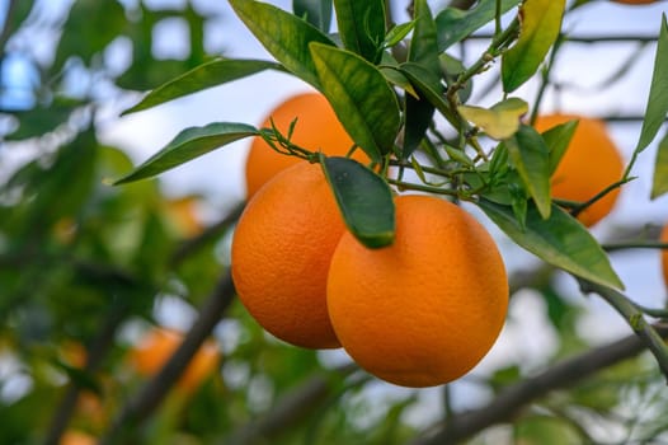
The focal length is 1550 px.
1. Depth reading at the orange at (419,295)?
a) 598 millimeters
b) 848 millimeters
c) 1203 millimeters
a) 598 millimeters
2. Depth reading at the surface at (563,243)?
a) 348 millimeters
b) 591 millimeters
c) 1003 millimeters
b) 591 millimeters
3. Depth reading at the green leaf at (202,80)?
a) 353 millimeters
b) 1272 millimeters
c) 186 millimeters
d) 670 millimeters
d) 670 millimeters
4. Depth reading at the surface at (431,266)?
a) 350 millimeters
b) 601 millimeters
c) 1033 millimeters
b) 601 millimeters
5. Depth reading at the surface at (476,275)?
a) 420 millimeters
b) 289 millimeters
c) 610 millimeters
c) 610 millimeters
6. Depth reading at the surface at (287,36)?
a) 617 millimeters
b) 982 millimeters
a) 617 millimeters
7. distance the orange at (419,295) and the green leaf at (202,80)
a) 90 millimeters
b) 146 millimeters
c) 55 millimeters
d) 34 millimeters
b) 146 millimeters
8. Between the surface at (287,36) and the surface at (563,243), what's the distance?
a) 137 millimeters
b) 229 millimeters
a) 137 millimeters
